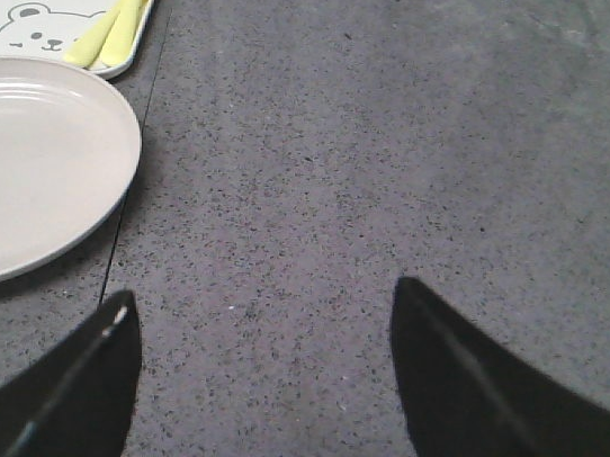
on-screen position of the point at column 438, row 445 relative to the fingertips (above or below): below
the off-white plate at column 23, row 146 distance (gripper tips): 321mm
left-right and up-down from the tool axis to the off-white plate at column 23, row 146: left 170mm, then down 47mm
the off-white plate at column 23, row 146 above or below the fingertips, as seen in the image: above
